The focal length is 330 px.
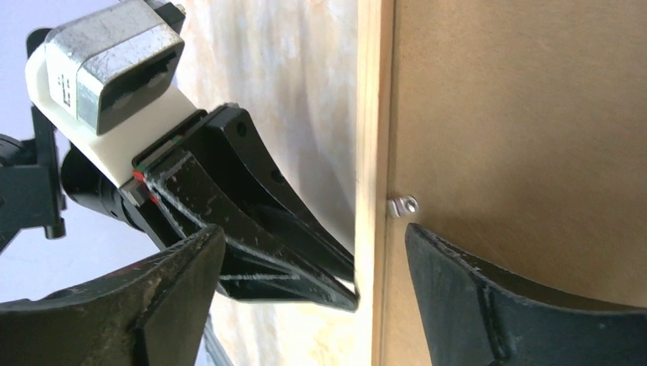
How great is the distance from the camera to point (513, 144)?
0.12 metres

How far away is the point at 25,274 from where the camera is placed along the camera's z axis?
47.1cm

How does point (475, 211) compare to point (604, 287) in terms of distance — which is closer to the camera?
point (604, 287)

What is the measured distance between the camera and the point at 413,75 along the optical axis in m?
0.14

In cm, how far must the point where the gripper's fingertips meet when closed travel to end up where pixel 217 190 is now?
5.2

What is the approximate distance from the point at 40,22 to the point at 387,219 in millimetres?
533

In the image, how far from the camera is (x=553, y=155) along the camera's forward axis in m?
0.11

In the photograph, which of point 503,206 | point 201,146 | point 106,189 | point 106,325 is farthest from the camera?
point 106,189

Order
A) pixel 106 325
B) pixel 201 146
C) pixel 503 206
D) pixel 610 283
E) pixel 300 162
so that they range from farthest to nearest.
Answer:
pixel 300 162 > pixel 201 146 > pixel 503 206 > pixel 610 283 > pixel 106 325

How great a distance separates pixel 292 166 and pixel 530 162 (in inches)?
6.60

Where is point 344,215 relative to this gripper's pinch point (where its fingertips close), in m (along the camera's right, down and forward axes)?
(0.017, -0.001, 0.060)

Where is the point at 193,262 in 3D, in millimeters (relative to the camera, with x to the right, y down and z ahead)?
(-44, 26, 111)

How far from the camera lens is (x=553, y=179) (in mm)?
109

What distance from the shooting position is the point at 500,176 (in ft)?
0.40

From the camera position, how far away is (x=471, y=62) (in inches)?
4.87

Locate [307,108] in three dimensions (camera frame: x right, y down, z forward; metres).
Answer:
(-0.011, -0.051, 0.220)

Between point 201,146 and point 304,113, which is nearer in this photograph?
point 201,146

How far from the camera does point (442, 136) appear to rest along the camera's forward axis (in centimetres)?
13.9

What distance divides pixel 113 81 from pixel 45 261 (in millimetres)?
516

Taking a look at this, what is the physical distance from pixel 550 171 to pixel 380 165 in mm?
72

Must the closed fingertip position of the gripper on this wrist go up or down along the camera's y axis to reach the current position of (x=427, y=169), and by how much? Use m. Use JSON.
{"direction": "up", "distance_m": 0.027}

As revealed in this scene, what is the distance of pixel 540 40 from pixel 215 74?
317 mm

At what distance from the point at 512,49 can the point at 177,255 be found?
0.13 metres

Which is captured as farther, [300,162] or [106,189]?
[300,162]

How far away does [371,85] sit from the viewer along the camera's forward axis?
6.13 inches

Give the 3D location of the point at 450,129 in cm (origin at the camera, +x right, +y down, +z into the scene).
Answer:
(5.2, -2.3, 13.6)

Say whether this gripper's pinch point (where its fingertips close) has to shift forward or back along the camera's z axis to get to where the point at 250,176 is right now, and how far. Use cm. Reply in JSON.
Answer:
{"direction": "forward", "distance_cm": 2.8}
